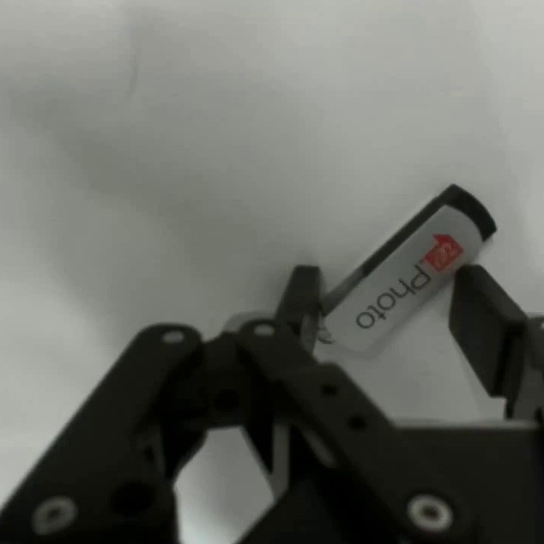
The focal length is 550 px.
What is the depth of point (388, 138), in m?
0.156
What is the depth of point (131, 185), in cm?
15.5
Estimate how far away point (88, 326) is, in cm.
16.9
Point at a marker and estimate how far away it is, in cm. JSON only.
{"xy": [402, 279], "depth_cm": 16.5}
